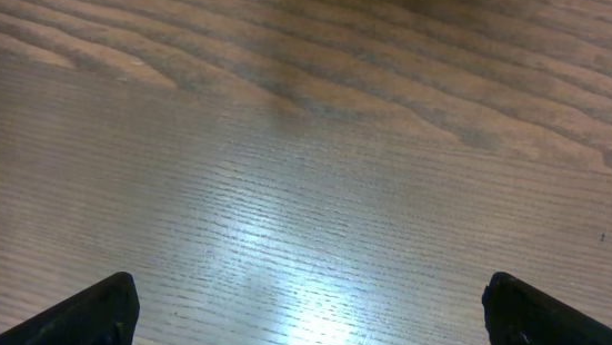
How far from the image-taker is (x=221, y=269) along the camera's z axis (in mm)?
222

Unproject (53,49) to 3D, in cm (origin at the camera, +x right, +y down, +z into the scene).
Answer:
(-14.4, -7.0, 20.3)

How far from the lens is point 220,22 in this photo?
19.6 centimetres

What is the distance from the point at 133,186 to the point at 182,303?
79mm

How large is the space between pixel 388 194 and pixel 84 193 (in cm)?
18.2

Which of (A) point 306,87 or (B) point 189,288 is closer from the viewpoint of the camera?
(A) point 306,87

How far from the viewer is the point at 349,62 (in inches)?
7.73

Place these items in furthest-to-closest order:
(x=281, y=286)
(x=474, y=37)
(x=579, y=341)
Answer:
(x=281, y=286), (x=474, y=37), (x=579, y=341)

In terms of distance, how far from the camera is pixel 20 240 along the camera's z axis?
226 millimetres

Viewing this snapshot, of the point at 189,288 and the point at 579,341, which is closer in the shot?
the point at 579,341

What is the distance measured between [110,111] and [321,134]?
12.3 centimetres

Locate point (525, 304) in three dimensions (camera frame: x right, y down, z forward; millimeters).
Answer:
(48, 28, 78)

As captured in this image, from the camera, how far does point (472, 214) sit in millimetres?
208

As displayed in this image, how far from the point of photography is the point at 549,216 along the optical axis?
0.206 meters

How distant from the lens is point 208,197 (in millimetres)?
214

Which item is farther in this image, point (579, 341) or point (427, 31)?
point (427, 31)

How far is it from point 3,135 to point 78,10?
88mm

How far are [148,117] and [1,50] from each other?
0.092 meters

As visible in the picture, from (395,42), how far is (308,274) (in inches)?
5.60

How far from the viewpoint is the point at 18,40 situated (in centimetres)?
20.3

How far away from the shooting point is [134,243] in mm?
222

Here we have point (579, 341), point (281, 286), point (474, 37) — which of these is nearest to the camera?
point (579, 341)

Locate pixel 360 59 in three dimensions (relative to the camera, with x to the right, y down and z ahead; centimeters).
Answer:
(3.0, -6.1, 19.6)
